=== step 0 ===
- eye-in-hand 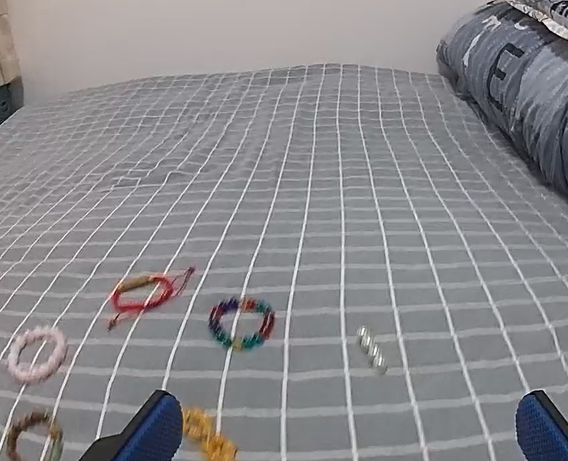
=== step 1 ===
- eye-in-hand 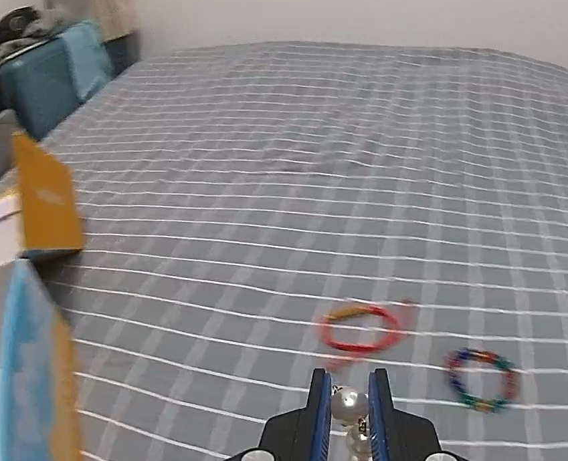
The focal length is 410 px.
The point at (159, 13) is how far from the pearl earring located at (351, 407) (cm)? 138.9
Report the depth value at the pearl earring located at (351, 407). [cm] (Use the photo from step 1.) 10.8
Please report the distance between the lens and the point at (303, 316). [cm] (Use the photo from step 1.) 38.8
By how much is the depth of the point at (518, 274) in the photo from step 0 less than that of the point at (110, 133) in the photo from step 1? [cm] 49.5
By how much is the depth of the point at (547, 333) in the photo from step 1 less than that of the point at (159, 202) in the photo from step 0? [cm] 29.5
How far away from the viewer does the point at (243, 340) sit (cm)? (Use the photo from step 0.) 34.8
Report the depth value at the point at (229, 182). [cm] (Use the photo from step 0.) 66.8
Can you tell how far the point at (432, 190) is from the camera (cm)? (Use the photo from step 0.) 61.2
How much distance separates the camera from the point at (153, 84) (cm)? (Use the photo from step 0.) 114.4
